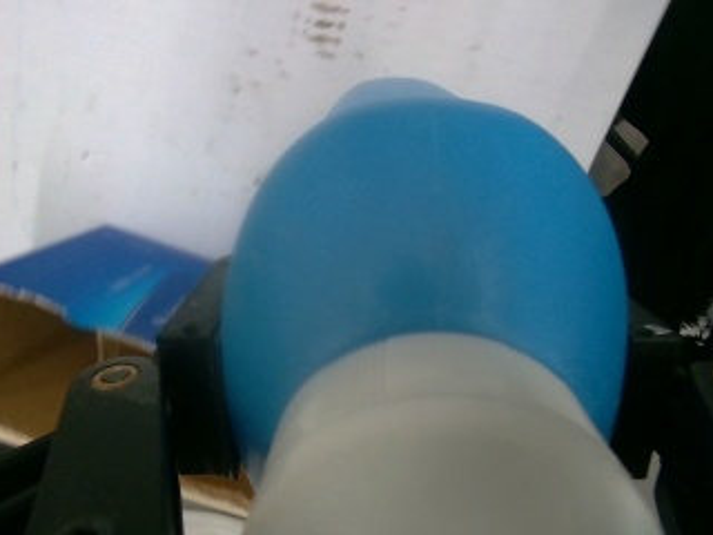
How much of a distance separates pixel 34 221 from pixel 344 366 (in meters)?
0.480

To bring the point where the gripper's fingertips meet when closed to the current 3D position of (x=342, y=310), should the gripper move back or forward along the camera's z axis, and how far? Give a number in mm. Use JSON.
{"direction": "back", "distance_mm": 37}

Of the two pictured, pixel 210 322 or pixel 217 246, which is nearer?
pixel 210 322

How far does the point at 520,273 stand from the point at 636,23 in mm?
384

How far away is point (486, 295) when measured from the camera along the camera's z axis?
2.96 inches

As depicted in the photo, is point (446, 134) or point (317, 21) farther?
point (317, 21)

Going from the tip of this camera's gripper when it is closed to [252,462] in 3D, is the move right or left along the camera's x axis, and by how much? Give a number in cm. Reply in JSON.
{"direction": "left", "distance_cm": 2.7}

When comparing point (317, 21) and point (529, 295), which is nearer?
point (529, 295)

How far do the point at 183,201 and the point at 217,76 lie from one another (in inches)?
4.35

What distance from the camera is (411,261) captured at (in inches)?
2.99

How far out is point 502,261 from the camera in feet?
0.252

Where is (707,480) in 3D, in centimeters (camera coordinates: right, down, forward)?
(5.2, 3.2, 7.2)

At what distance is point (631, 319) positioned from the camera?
9.9cm

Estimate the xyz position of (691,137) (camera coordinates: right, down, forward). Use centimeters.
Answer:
(35.3, -13.7, 51.1)

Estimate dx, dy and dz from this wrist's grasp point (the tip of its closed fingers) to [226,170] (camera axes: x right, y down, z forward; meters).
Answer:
(-0.120, -0.090, 0.300)

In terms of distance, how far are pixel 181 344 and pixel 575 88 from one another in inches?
15.21

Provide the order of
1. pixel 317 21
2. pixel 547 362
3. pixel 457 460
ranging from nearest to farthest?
1. pixel 457 460
2. pixel 547 362
3. pixel 317 21

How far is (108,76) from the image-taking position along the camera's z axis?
39.5cm

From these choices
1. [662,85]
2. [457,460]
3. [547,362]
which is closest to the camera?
[457,460]

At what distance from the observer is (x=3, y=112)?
41.0 centimetres

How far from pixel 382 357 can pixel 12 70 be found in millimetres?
478

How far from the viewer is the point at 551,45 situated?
369 mm

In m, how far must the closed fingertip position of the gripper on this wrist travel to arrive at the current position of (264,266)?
0.038

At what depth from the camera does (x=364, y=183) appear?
8.1cm

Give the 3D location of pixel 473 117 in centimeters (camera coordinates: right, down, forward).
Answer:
(2.1, -2.7, 8.6)

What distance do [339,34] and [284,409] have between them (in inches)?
14.19

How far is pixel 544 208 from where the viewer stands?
0.269 ft
